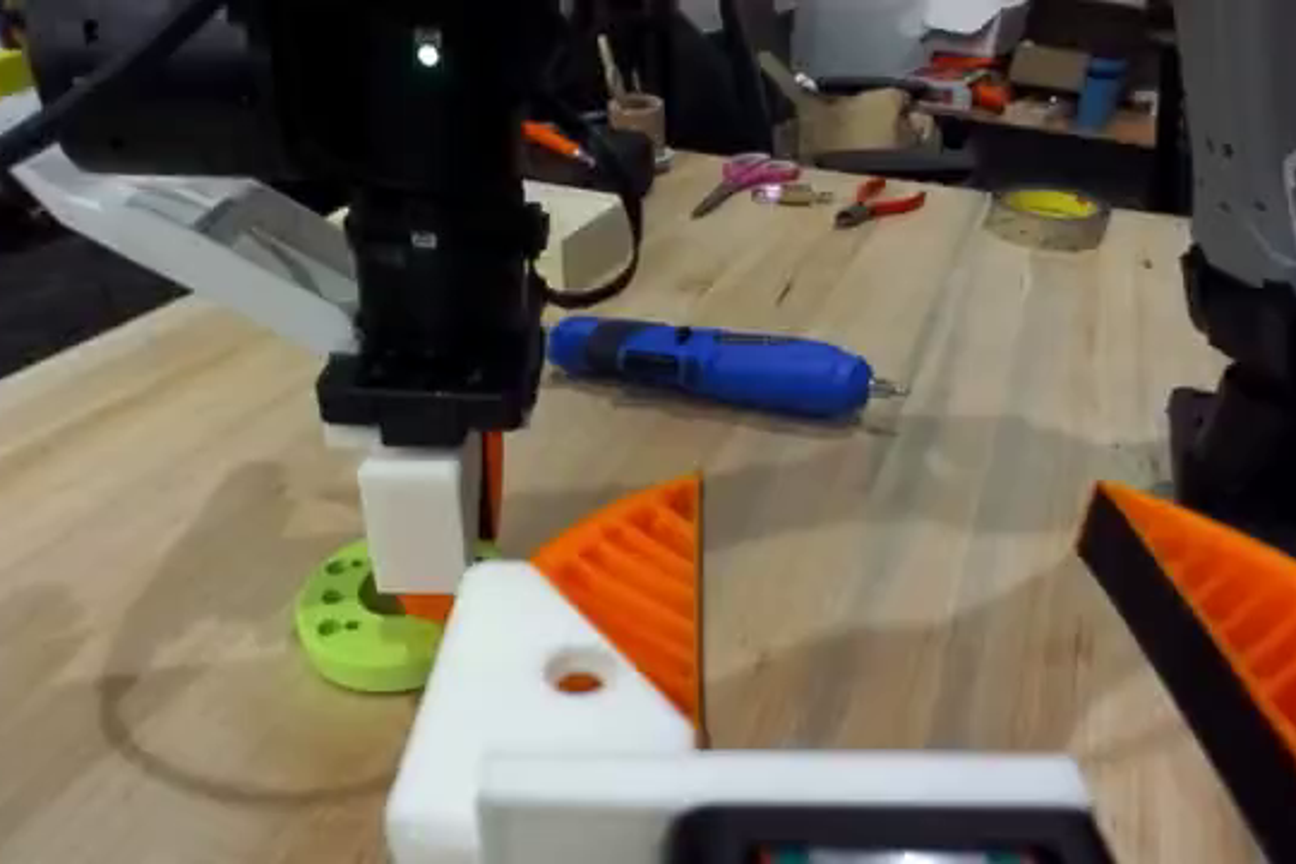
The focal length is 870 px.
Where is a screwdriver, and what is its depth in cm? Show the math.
Position in the image: (754, 370)
Endpoints: (722, 402), (732, 333)
Size in the image = sqrt((732 - 722)^2 + (402 - 333)^2) = 70 px
Real size: about 4.2 cm
Depth = focal length * real size / size in the image = 870 * 4.2 / 70 = 52.2 cm
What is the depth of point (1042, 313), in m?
0.672
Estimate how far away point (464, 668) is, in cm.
13.2
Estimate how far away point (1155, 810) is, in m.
0.316
